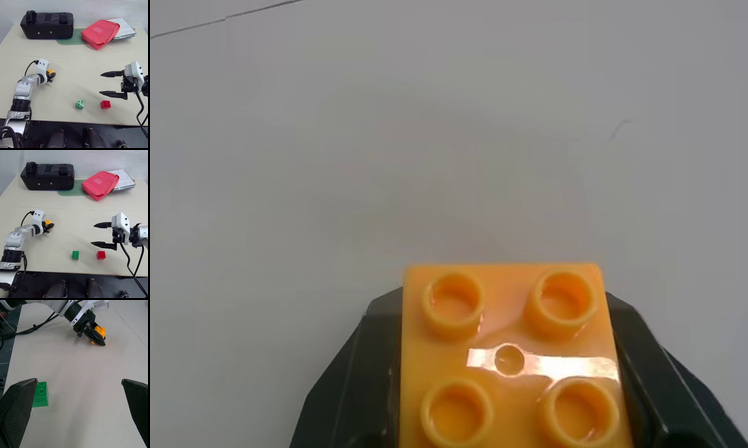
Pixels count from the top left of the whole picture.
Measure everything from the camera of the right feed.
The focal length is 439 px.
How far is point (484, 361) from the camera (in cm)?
6.8
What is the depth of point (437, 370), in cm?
6.8
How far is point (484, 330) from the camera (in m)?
0.07
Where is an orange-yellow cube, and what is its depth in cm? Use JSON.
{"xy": [515, 370], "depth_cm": 6.8}
